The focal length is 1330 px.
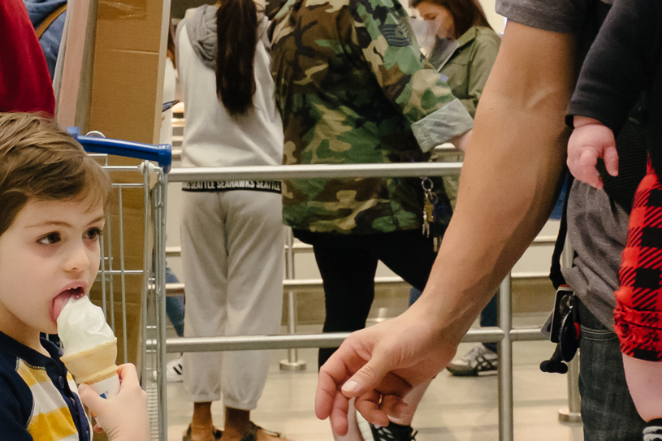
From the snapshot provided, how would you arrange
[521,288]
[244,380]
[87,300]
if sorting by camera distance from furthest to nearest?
[521,288]
[244,380]
[87,300]

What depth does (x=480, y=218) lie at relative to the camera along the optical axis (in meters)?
1.40

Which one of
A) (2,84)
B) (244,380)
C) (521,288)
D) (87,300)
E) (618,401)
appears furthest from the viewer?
(521,288)

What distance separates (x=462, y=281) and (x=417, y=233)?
297cm

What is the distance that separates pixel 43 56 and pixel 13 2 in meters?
0.15

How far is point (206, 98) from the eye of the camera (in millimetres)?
4570

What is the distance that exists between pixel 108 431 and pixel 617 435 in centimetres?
61

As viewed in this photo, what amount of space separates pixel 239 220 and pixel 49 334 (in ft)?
8.78

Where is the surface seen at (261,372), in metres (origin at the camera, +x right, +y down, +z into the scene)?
(-0.24, 0.53, 4.69)

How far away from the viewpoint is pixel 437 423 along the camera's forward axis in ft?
17.2

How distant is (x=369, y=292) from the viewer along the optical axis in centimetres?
452

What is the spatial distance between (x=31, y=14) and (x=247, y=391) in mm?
1566

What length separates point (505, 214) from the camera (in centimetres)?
140

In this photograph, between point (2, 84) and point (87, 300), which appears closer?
point (87, 300)

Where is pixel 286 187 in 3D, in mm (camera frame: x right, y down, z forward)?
(-159, -119, 4711)

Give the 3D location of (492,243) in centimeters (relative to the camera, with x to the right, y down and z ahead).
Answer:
(17, 2, 140)

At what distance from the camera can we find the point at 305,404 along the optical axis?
18.4 ft

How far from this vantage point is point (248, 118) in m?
4.58

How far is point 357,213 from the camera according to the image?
426cm

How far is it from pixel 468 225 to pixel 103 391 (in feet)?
1.92

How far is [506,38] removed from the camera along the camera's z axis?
1436 millimetres

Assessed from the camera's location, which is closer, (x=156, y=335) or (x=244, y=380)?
(x=156, y=335)

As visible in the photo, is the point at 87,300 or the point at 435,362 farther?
the point at 87,300
